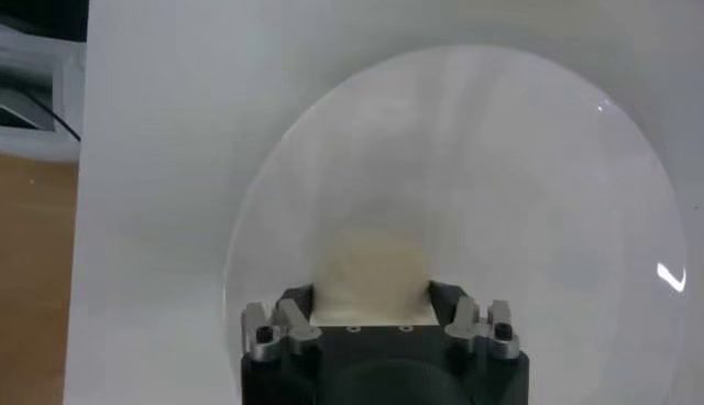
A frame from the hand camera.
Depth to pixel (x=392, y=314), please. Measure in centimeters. 22.8 cm
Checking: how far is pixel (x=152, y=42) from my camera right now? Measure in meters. 0.212 m
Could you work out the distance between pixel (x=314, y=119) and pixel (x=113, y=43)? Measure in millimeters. 126 mm
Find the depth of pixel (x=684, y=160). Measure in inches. 10.7 in
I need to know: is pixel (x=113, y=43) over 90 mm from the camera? yes
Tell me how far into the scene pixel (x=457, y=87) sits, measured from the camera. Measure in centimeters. 21.9 cm
